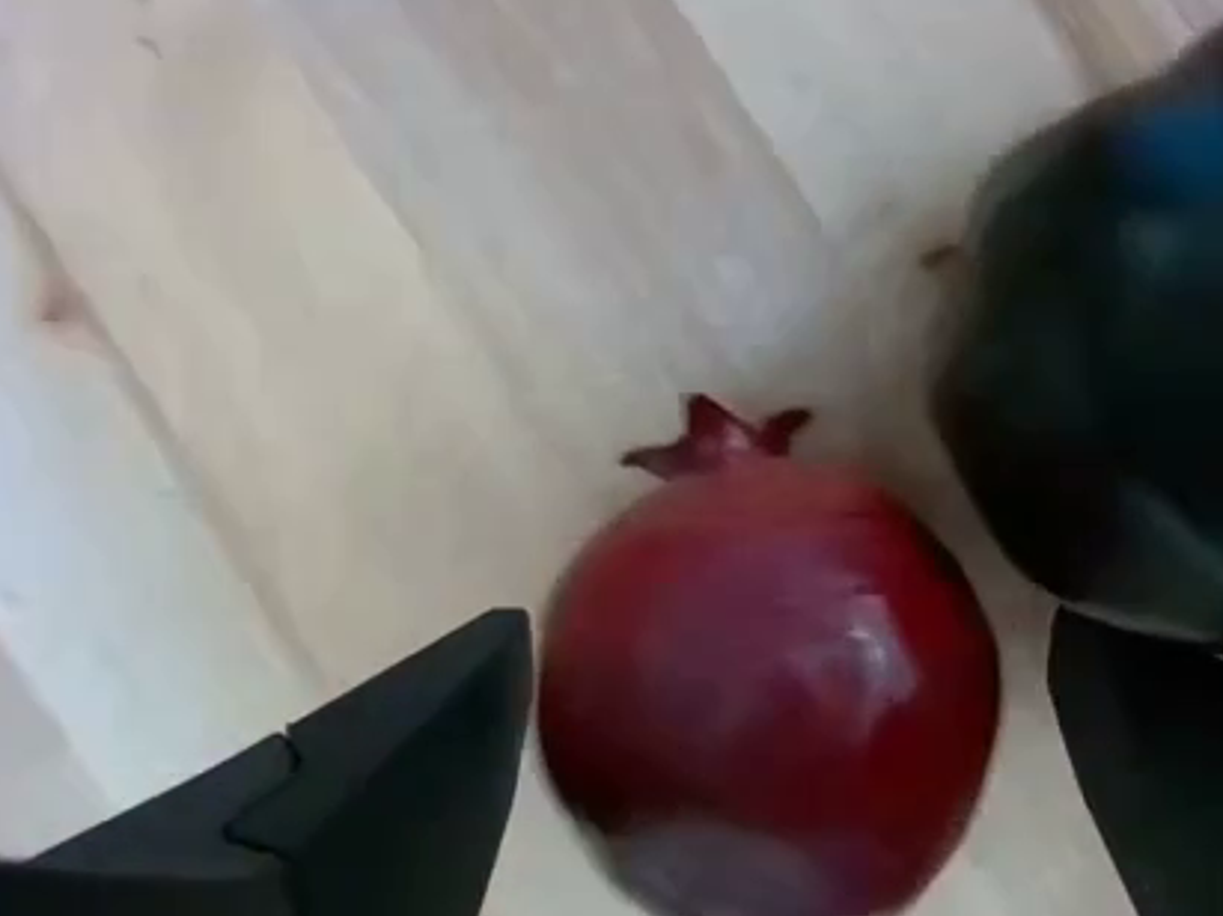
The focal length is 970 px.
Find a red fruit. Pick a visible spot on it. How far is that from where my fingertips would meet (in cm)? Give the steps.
Where the fingertips would meet: pixel (813, 657), depth ≈ 10.9 cm
Red fruit: pixel (769, 709), depth ≈ 8.7 cm
Forward = object depth − fingertip depth = 8.7 − 10.9 = -2.2 cm
Right of the fingertips ≈ -0.6 cm
Down from the fingertips ≈ 0.1 cm
Distance = √(forward² + right² + down²) = √((-2.2)² + (-0.6)² + 0.1²) = 2.3 cm
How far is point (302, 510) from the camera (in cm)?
13.0
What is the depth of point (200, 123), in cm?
12.4
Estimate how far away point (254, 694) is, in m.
0.135
